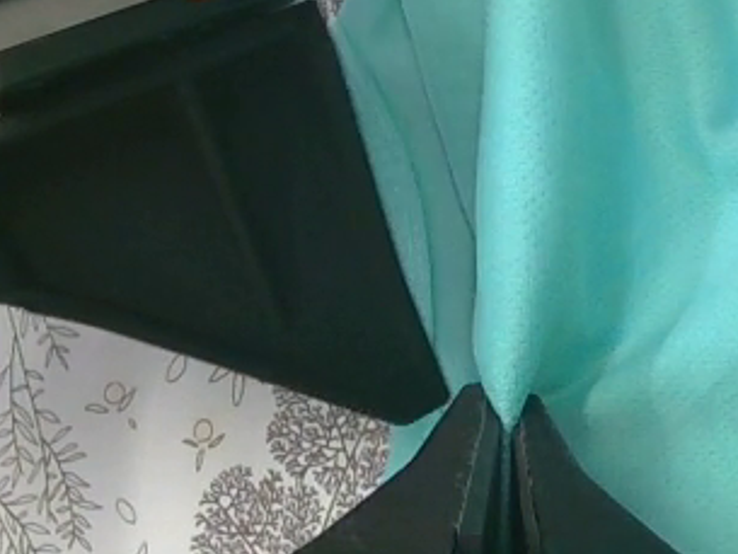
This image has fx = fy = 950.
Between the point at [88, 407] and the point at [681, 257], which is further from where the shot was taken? the point at [88, 407]
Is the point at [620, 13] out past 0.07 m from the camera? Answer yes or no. yes
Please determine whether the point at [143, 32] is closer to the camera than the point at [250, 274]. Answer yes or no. yes
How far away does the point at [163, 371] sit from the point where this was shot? 0.252 m
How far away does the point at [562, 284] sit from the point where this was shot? 0.154 m
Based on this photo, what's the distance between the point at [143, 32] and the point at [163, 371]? 0.131 m
